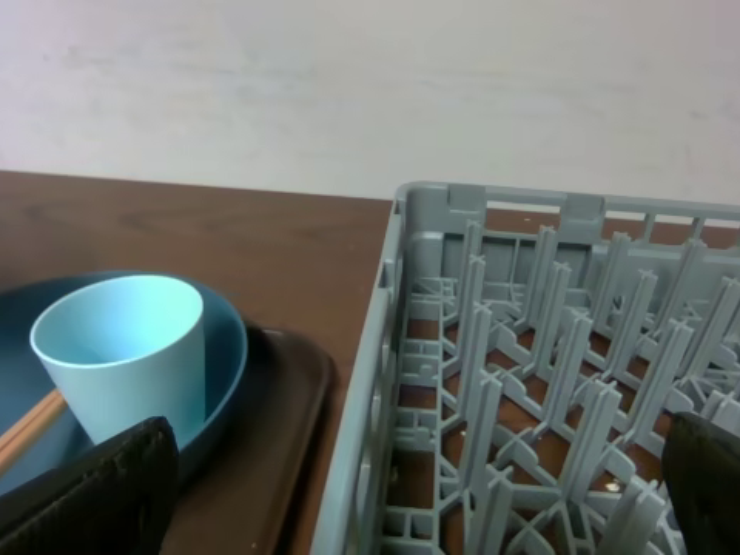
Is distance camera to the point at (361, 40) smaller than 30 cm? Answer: no
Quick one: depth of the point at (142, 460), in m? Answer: 0.087 m
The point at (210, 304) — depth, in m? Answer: 0.345 m
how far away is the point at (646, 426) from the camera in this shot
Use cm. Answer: 28.5 cm
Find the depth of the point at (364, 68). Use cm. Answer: 54.9 cm
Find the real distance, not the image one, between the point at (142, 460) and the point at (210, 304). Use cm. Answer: 26.7 cm
